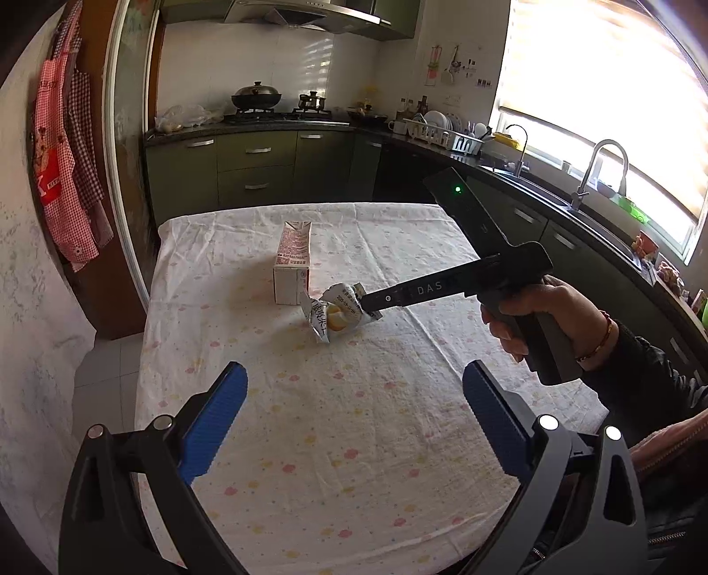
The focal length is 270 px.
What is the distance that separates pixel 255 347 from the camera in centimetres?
25.2

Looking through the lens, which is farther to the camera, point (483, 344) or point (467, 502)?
point (483, 344)

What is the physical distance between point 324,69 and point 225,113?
80.7 cm

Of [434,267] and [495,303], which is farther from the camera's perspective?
[434,267]

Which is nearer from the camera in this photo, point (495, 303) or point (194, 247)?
point (495, 303)

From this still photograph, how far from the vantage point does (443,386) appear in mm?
247

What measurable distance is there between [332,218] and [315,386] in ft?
1.06

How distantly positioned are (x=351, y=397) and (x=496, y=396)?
6.47 inches

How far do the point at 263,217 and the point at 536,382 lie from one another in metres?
0.47

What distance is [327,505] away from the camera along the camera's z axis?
0.15 m

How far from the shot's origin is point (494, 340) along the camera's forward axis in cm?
30.5

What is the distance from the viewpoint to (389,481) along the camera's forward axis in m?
0.17

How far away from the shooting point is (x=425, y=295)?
0.20 metres

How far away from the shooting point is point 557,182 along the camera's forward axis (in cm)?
105.3

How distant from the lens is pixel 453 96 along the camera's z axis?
4.483 ft

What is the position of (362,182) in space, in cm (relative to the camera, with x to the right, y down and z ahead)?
(6.5, -68.3, 159.8)

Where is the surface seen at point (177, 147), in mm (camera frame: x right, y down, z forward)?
(-884, -735, 1029)

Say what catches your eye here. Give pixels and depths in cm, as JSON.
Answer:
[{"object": "carton", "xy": [292, 266], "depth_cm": 27.5}, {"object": "wrapper", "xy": [336, 312], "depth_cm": 27.2}]
